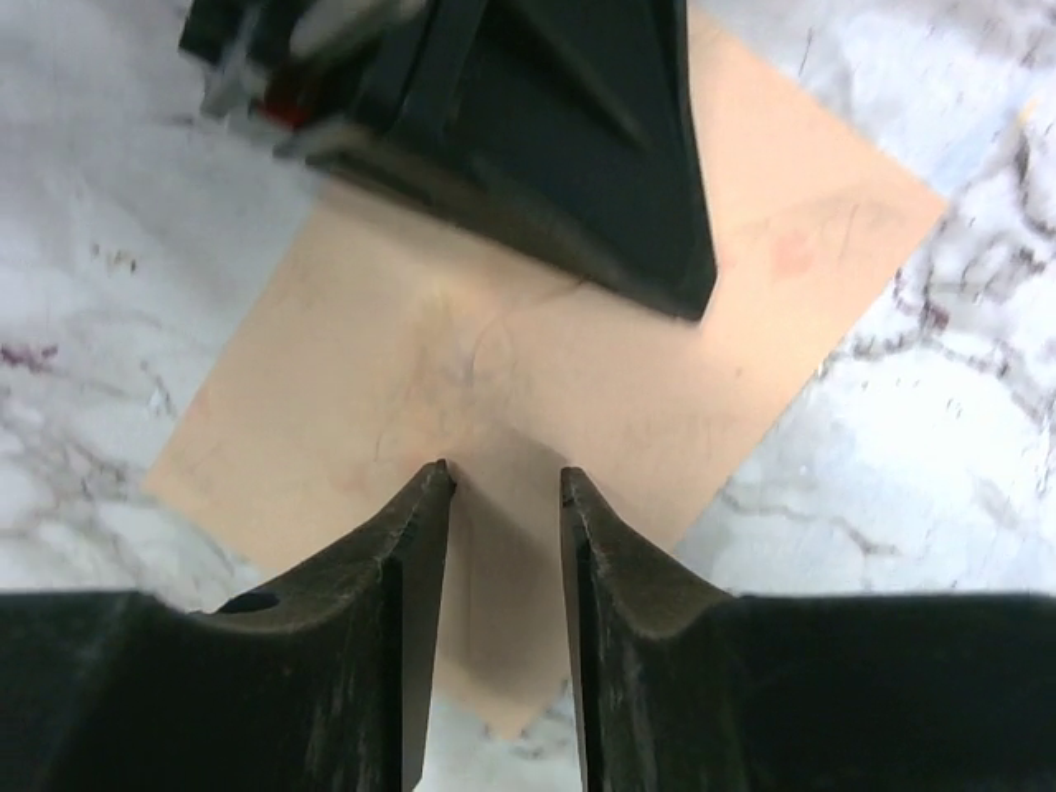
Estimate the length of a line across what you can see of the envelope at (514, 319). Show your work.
Physical size: about 10.8 cm
Opposite edges: (352, 188), (720, 486)
Size in pixels = sqrt((720 - 352)^2 + (486 - 188)^2) = 474 px
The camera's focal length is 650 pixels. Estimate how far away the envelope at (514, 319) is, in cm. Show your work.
Distance from the camera = focal length * physical size / size in pixels = 650 * 10.8 / 474 = 14.8 cm
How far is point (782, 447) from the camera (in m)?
0.15
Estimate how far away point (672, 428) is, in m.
0.15
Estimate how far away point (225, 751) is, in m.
0.05
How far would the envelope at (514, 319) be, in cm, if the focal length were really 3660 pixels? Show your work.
Distance from the camera = focal length * physical size / size in pixels = 3660 * 10.8 / 474 = 83.4 cm
